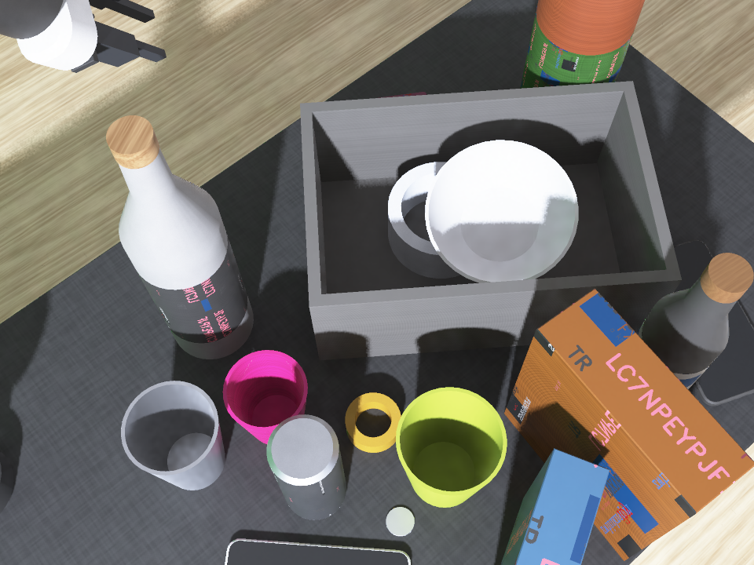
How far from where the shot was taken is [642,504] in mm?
639

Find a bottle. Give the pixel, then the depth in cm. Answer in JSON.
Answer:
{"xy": [697, 318], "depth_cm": 64.0}

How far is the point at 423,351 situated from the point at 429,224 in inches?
4.83

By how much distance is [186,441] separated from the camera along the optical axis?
78.9 cm

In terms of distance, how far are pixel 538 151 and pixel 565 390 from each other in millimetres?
239

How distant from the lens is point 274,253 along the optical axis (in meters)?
0.874

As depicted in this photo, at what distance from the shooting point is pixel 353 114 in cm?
80.8

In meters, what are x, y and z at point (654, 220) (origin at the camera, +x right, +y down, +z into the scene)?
(0.231, -0.051, 0.748)

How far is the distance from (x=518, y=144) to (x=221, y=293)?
0.946 feet

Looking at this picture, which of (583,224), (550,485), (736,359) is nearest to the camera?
(550,485)

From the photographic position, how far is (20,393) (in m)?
0.815

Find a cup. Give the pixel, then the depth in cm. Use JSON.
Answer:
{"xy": [450, 445], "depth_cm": 78.5}

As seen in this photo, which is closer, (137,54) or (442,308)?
(137,54)

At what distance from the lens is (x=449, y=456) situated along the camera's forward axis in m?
0.781

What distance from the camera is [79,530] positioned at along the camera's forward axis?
76.1cm

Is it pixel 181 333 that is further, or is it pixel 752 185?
pixel 752 185

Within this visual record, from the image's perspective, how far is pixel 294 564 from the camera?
739mm

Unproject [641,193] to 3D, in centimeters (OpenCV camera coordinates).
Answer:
(22.8, -7.7, 77.8)

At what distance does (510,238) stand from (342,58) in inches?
40.64
